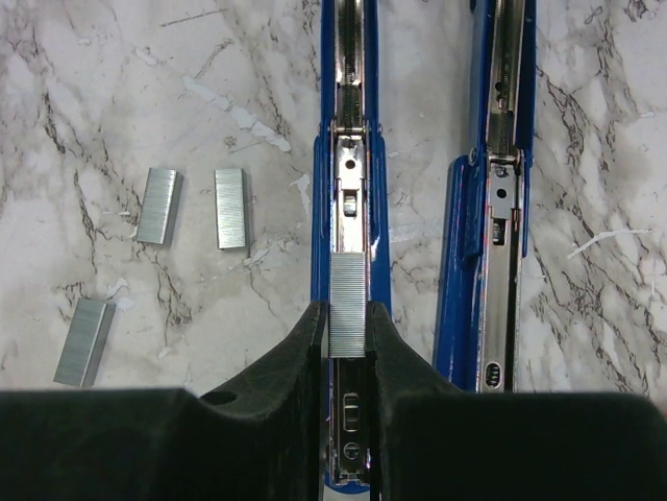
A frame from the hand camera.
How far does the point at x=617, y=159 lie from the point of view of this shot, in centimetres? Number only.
20.2
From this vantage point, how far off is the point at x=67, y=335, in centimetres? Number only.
20.3
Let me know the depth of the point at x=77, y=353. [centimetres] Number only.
19.5
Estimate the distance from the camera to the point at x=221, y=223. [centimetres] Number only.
19.9
